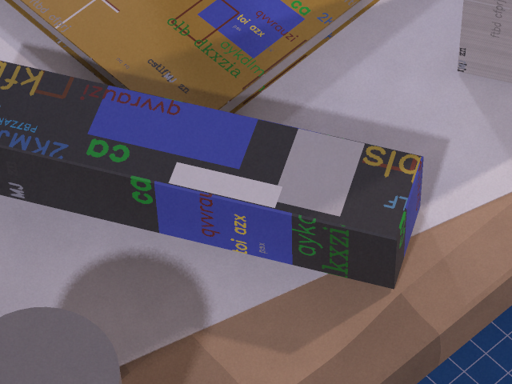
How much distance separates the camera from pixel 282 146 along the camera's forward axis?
86.8 cm

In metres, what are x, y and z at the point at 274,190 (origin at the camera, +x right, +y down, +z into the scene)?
(0.008, -0.001, 0.856)

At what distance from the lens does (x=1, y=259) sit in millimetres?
883

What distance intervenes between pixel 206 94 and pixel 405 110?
87 millimetres

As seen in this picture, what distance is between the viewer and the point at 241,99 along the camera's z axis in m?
0.93

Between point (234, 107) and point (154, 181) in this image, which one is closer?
point (154, 181)

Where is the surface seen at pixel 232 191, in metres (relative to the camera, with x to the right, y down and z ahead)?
(-0.009, 0.000, 0.856)

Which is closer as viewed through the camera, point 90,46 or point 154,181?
point 154,181

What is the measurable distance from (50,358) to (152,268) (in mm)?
130

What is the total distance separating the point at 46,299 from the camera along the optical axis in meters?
0.87

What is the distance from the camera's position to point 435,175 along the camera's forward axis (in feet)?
2.96

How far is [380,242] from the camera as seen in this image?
846 mm

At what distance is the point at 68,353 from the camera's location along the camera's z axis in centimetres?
75.7

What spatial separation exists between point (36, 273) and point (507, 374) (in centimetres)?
104.8

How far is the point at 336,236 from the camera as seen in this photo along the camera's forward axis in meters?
0.85

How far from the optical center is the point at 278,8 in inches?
37.20

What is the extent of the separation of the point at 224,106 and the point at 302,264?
8.6 centimetres

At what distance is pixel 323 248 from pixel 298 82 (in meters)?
0.10

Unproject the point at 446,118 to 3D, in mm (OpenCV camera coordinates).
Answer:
(83, -32, 922)

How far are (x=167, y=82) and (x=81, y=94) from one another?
50 millimetres
